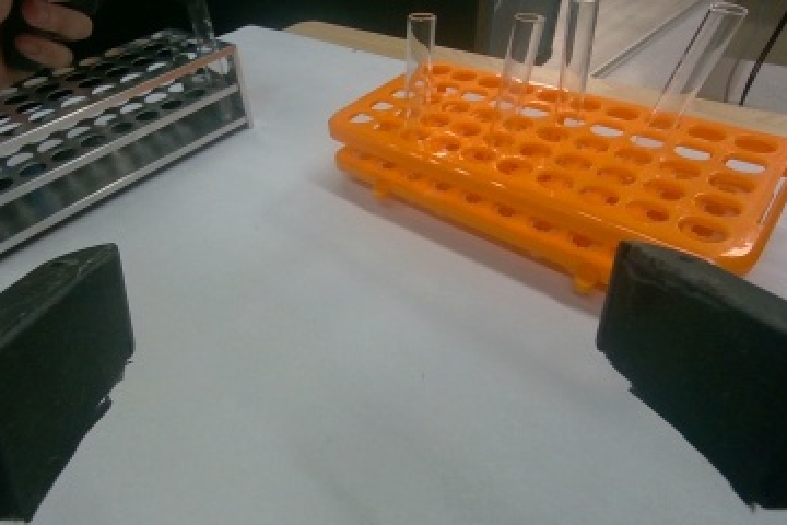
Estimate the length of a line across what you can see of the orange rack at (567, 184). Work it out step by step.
Physical span: about 23.3 cm
Opposite edges: (333, 137), (769, 234)
Span in pixels = sqrt((769 - 333)^2 + (234 - 137)^2) = 447 px
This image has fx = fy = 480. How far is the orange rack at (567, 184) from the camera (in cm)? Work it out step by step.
Depth = focal length * physical span / span in pixels = 480 * 23.3 / 447 = 25.0 cm
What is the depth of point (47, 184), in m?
0.340
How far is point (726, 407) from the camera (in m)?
0.063
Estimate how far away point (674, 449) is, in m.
0.189
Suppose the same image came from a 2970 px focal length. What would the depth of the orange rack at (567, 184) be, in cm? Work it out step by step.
Depth = focal length * physical span / span in pixels = 2970 * 23.3 / 447 = 154.8 cm
